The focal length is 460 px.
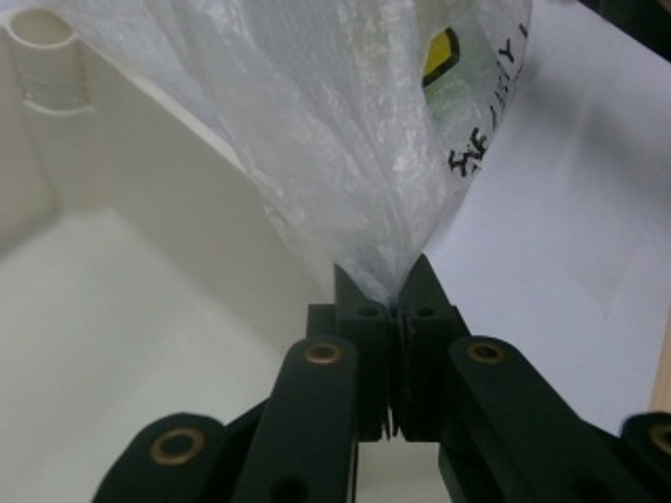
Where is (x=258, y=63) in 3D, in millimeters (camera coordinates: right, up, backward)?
(-18, 45, -108)

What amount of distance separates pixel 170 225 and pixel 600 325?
227mm

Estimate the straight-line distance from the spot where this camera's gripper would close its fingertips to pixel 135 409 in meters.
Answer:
0.10

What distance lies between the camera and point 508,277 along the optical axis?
245 millimetres

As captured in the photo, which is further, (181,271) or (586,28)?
(586,28)

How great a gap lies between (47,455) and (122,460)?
12.2cm

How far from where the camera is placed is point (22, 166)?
0.16 metres

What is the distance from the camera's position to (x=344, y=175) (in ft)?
0.35

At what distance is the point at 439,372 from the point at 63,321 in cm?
14.7

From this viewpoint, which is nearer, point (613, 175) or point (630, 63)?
point (613, 175)

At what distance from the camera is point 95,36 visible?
13.3 centimetres

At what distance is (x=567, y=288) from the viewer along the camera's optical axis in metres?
0.26

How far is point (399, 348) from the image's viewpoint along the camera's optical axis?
8.4cm

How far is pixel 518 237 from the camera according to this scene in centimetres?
26.1

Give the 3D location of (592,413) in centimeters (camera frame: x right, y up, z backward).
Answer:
(12.5, -7.9, -22.1)

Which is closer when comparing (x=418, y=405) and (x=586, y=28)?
(x=418, y=405)

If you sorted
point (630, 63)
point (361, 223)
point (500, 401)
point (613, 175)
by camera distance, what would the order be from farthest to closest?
point (630, 63)
point (613, 175)
point (361, 223)
point (500, 401)

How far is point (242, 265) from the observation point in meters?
0.16

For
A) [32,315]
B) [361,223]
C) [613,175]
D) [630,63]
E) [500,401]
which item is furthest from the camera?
[630,63]

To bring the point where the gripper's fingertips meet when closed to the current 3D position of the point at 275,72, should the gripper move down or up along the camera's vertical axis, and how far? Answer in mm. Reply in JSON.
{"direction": "up", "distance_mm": 51}

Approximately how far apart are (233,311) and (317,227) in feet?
0.30

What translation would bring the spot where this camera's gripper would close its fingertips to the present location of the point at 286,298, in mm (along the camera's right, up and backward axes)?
(-25, -8, -40)

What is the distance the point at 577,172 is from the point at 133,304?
0.939 feet

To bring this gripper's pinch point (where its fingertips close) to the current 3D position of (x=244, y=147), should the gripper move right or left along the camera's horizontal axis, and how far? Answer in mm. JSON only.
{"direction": "left", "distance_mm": 31}

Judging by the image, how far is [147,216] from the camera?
17.6cm

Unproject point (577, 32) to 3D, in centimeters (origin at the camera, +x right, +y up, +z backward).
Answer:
(21.7, 19.6, -40.7)
